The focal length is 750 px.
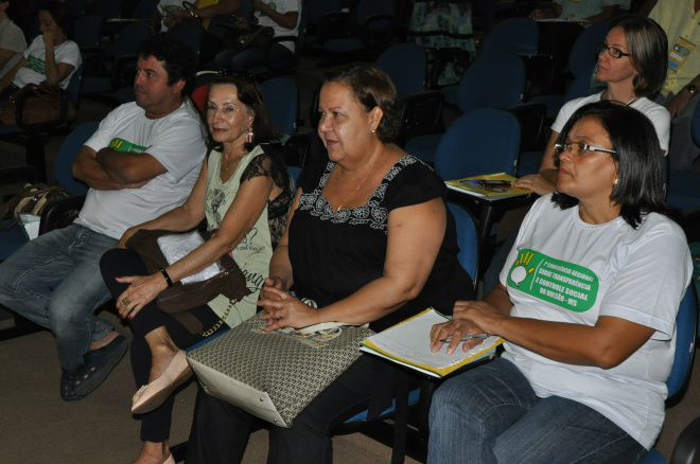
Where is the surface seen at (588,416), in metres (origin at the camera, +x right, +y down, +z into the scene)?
(0.55, 0.43, 1.74)

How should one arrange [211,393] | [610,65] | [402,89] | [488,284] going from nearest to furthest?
1. [211,393]
2. [488,284]
3. [610,65]
4. [402,89]

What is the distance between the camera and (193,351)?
2.05m

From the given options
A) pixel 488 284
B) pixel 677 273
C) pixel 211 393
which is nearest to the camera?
pixel 677 273

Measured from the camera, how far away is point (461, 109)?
15.1 ft

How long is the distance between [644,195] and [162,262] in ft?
4.99

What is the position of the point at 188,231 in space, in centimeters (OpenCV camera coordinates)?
(-63, 0, 291)

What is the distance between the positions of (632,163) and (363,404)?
91 cm

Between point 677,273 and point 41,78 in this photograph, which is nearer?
point 677,273

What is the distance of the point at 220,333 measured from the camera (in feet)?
7.82

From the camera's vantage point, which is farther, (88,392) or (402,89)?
(402,89)

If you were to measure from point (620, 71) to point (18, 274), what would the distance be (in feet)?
8.09

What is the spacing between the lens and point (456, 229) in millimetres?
2232

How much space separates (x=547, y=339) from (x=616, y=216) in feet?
1.19

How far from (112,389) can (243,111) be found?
124 cm

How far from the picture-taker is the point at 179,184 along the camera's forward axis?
2.99 m

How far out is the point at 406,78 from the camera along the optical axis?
4957 mm

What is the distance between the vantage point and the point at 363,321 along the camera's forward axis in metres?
2.04

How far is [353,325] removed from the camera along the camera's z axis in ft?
6.72

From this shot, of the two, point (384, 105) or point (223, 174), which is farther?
point (223, 174)

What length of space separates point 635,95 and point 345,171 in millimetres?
1426

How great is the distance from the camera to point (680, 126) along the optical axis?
148 inches

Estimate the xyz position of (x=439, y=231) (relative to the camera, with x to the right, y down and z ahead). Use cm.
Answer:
(24, 0, 202)
